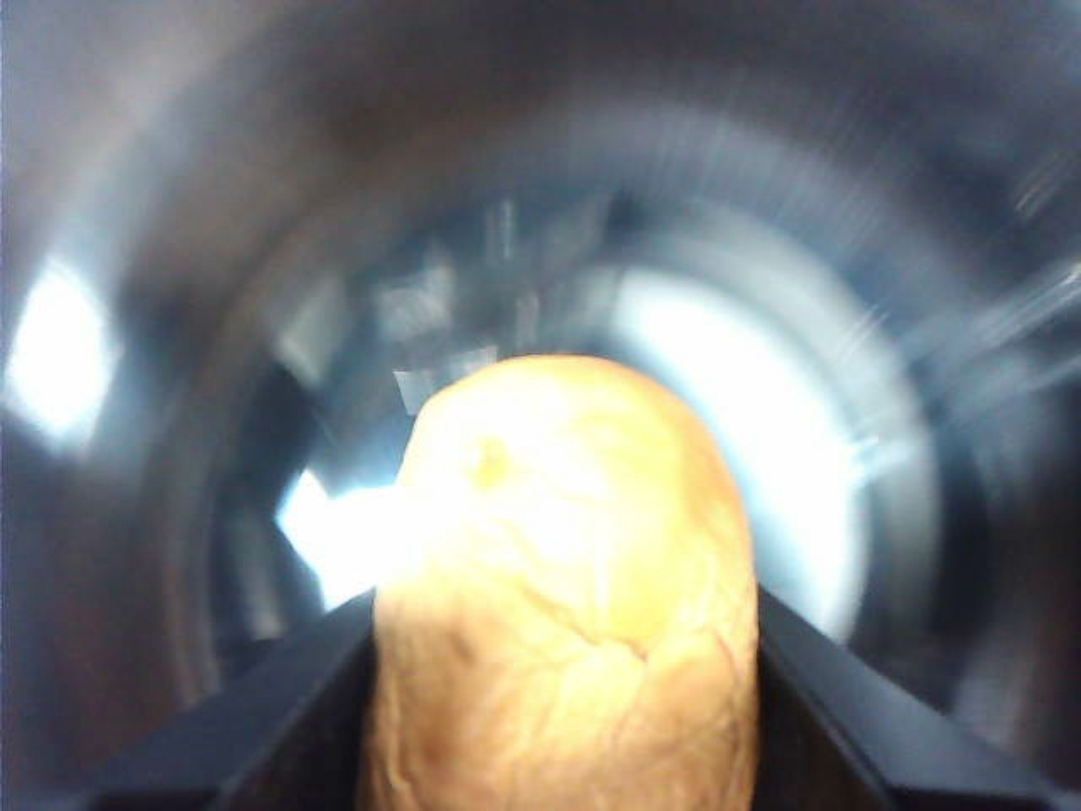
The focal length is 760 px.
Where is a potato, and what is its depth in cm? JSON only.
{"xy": [566, 592], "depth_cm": 7.9}
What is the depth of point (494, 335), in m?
0.17
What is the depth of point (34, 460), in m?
0.12
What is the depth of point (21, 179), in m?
0.11
